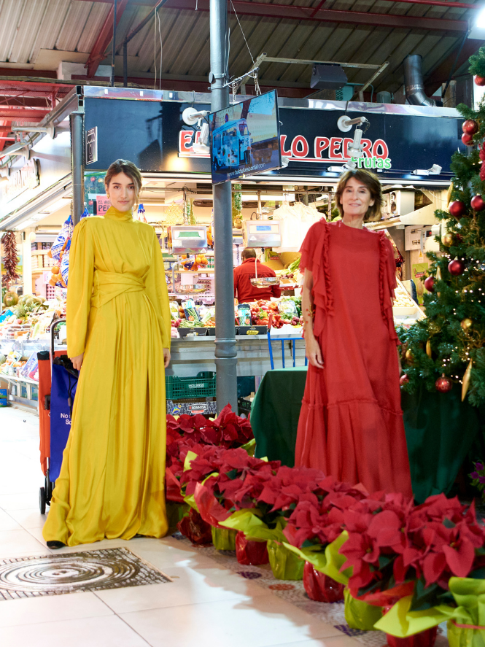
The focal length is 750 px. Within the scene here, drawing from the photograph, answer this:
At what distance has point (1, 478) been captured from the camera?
17.1 feet

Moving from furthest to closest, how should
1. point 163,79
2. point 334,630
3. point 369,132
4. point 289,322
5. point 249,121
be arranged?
point 163,79 → point 369,132 → point 289,322 → point 249,121 → point 334,630

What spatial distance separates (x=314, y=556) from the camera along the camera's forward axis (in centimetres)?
239

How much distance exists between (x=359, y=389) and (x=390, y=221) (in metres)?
6.82

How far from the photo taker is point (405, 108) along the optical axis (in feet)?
27.7

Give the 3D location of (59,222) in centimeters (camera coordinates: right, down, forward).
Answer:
(-346, -191, 1418)

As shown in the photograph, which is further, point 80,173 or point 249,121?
point 80,173

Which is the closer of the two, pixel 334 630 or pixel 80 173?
pixel 334 630

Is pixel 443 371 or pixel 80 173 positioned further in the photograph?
pixel 80 173

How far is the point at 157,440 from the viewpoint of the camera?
3.67 metres

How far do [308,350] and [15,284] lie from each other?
11.2 meters

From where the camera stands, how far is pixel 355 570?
2.13m

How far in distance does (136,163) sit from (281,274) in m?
3.10

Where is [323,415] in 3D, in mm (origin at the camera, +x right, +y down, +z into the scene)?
(349, 396, 3238)

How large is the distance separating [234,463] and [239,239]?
287 inches

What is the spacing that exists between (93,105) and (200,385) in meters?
2.83

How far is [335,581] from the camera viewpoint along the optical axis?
2552 mm

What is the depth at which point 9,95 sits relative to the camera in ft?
38.7

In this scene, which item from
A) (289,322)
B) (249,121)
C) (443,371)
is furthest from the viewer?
(289,322)

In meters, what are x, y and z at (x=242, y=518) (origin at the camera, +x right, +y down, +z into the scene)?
(0.00, 0.74, 2.84)

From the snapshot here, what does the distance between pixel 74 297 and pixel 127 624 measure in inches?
65.9

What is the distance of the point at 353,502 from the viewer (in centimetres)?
251

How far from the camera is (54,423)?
3.93 meters
